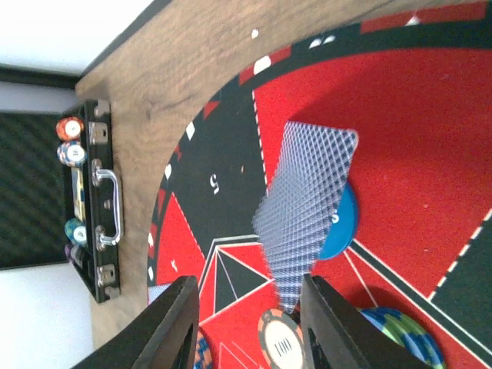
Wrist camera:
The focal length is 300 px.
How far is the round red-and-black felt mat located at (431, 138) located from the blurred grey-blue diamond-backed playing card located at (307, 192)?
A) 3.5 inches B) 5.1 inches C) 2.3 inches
C
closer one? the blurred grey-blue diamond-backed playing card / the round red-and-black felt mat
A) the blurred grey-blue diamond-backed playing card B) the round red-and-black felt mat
B
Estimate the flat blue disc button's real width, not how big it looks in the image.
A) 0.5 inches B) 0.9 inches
A
